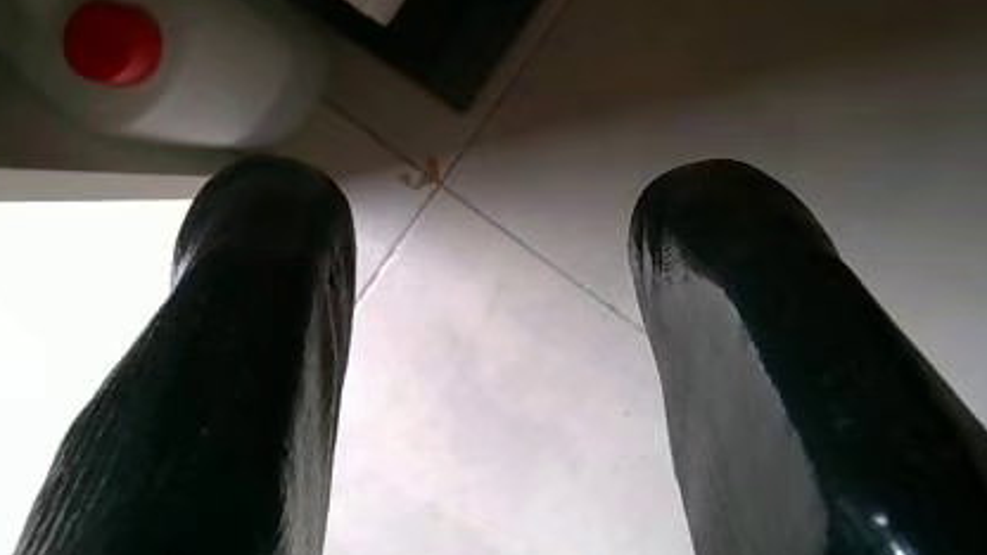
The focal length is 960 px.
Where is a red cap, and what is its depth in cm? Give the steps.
Position in the image: (110, 41)
Endpoints: (62, 43), (162, 43)
Size in the image = 162 − 62 = 100 px
Actual size ≈ 4.5 cm
Depth = focal length × actual size / size in the image = 960 × 4.5 / 100 = 43.2 cm
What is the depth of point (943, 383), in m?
0.07
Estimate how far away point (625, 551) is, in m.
0.63
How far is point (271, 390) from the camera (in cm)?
6.3
